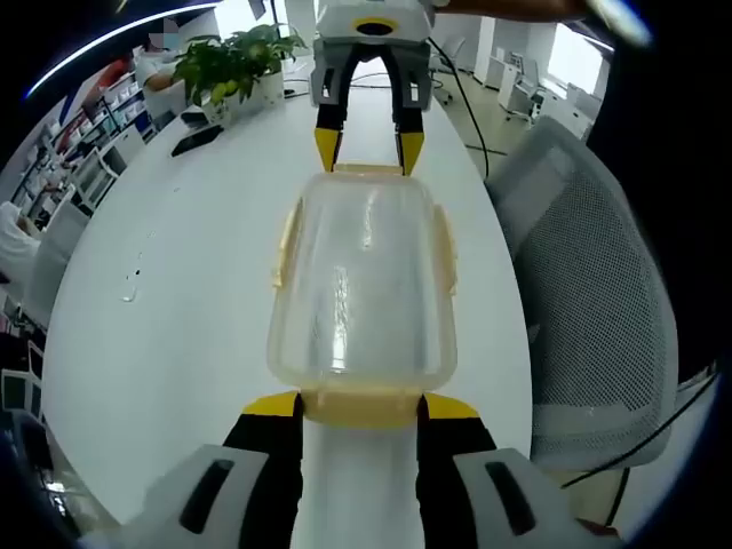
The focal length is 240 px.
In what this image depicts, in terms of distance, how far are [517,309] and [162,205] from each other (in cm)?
65.3

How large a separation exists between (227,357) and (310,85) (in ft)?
0.912

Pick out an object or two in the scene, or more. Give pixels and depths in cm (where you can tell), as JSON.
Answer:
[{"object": "clear food container", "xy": [365, 286]}, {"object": "potted plant", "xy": [236, 63]}, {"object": "white worktop", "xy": [170, 299], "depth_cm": 26.1}, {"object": "grey mesh chair", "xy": [595, 286]}]

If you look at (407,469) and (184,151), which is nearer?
(407,469)

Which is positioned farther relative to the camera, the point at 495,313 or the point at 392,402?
the point at 495,313

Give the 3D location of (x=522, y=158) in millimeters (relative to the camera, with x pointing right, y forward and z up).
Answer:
(249, 280, 195)

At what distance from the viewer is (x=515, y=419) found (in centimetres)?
18.9

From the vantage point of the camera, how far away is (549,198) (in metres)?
0.247

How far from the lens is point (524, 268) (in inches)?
11.73

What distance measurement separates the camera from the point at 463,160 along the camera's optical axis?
382 mm

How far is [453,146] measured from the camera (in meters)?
0.405

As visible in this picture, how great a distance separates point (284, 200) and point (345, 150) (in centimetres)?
15.9

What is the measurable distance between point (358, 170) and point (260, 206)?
0.204m

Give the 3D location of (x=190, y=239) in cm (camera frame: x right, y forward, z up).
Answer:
(-27.3, 30.9, 6.9)

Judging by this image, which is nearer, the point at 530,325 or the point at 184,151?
the point at 530,325

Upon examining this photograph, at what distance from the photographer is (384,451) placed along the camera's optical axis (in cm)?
18.5

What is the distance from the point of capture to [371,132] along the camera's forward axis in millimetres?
429

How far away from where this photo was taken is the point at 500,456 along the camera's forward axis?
50 mm
